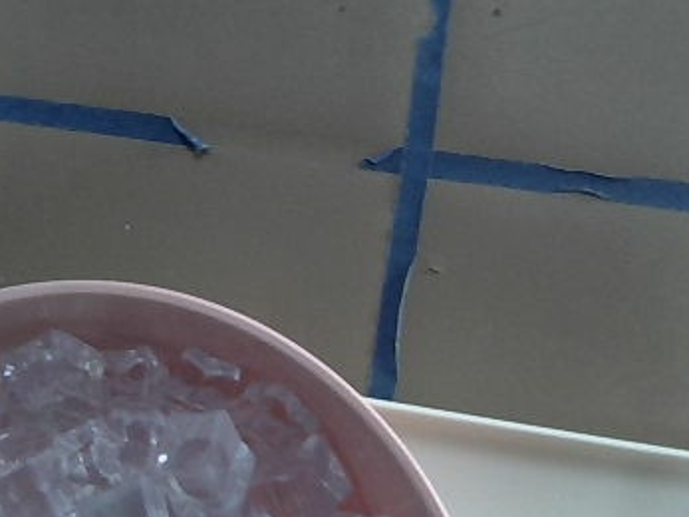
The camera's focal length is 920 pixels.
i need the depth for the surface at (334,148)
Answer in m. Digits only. 0.336
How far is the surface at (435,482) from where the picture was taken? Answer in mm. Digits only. 320
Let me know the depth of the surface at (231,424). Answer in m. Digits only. 0.259
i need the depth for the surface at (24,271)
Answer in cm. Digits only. 32.8
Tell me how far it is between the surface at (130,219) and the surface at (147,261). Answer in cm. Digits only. 1.7
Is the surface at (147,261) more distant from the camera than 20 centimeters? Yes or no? yes
